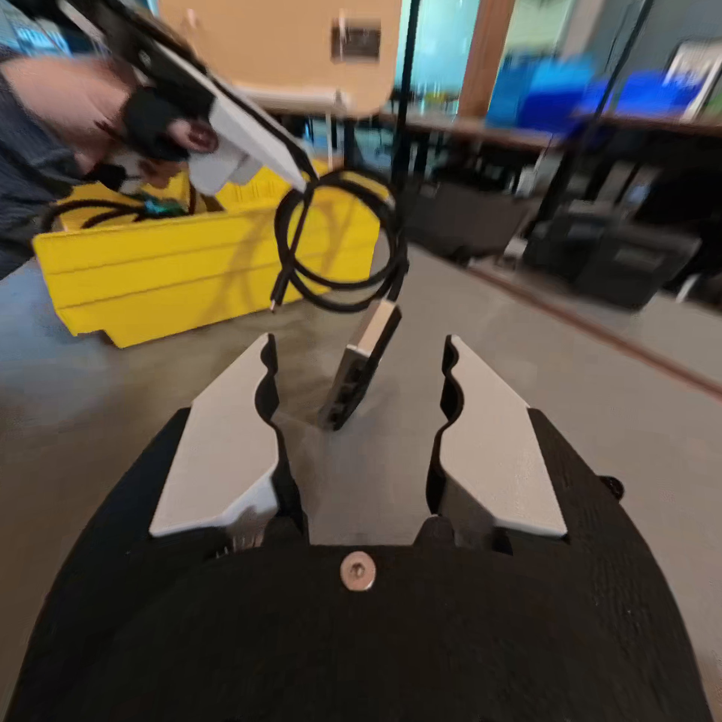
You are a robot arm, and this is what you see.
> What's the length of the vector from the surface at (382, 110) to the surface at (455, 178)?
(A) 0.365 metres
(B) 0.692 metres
(B) 0.692 metres
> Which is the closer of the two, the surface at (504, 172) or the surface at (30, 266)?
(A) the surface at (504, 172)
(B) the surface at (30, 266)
(B) the surface at (30, 266)
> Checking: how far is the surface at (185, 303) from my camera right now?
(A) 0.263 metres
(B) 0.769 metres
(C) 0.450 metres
(A) 0.263 metres
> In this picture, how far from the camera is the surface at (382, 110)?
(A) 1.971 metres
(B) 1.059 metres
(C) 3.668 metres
(A) 1.971 metres
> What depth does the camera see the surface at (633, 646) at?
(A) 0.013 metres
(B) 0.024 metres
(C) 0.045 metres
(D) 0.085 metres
(C) 0.045 metres
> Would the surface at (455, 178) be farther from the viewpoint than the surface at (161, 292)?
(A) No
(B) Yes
(B) Yes
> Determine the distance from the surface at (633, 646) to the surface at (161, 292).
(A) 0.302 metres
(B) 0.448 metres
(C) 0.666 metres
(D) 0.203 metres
(A) 0.302 metres
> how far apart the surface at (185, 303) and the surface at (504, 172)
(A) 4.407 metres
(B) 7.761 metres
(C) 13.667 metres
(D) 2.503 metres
(D) 2.503 metres
